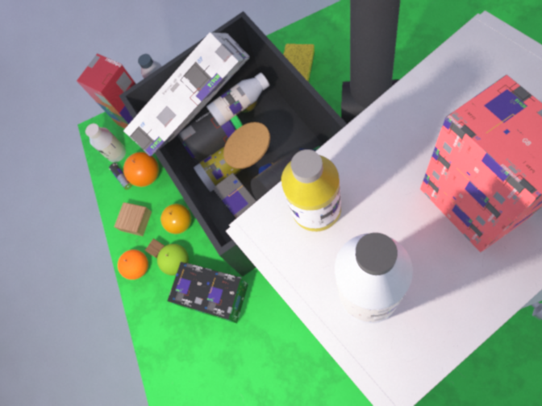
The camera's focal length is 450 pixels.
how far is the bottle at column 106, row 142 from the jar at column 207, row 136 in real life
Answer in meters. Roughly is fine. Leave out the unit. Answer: 0.23
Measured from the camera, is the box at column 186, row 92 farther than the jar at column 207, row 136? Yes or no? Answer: no
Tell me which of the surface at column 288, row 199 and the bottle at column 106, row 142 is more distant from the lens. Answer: bottle at column 106, row 142
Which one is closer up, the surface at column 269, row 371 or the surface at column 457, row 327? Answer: surface at column 457, row 327
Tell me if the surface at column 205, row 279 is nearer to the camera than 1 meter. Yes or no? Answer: yes
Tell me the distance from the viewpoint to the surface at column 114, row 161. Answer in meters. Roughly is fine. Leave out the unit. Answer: 1.03
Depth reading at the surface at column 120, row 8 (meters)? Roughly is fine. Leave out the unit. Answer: 2.24
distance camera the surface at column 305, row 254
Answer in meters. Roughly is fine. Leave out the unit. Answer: 0.54
